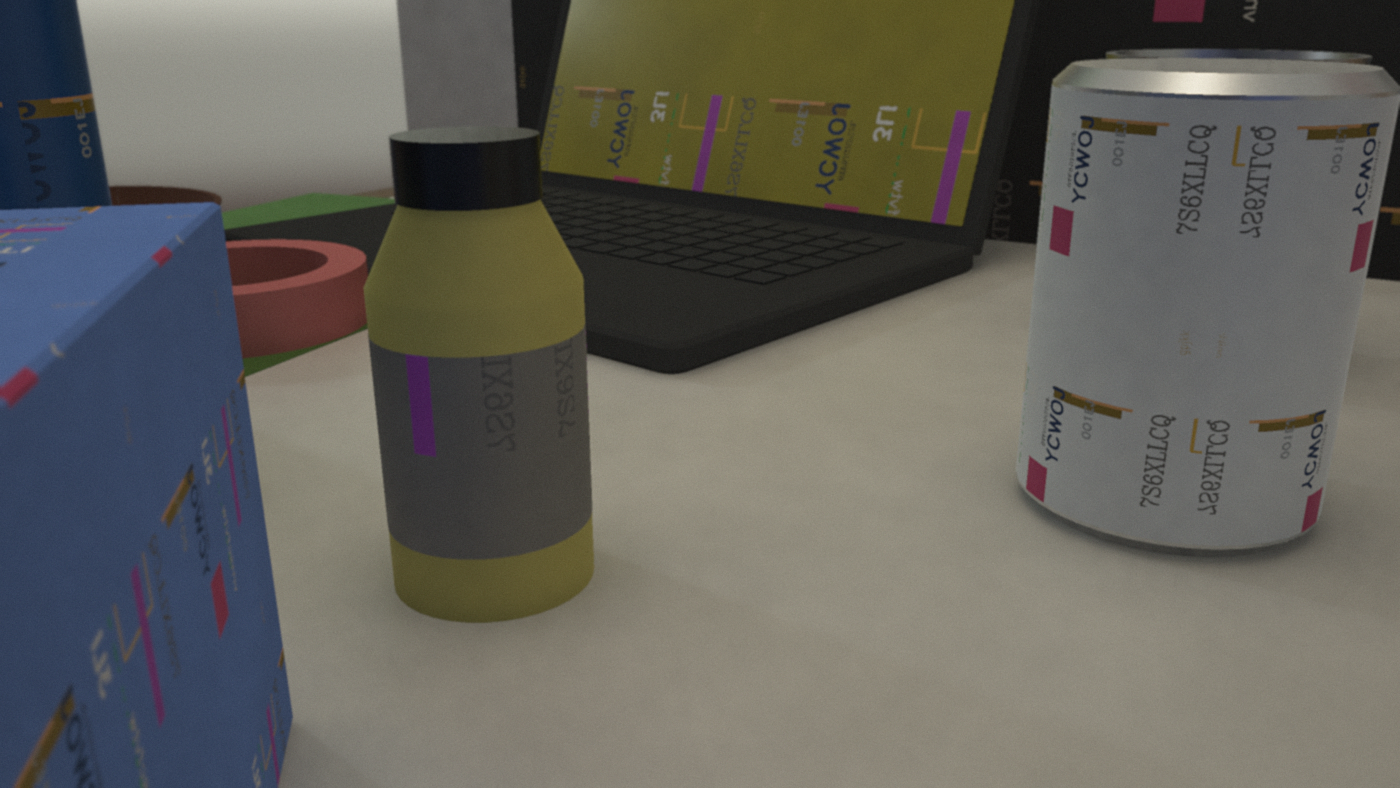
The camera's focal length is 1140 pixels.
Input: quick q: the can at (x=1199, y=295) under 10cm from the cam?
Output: nope
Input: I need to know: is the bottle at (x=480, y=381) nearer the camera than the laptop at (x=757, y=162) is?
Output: yep
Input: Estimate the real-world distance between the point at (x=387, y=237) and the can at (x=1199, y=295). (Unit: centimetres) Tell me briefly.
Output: It's about 17.2cm.
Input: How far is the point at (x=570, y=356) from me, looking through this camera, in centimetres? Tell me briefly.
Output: Maybe 23.6cm.
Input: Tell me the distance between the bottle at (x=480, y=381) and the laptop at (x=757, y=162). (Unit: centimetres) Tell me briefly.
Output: I'd say 43.0cm.
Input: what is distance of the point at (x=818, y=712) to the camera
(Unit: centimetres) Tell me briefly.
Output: The camera is 21.1cm from the point at (x=818, y=712).
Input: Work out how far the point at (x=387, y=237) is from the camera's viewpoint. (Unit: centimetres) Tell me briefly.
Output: Roughly 23.0cm from the viewpoint.
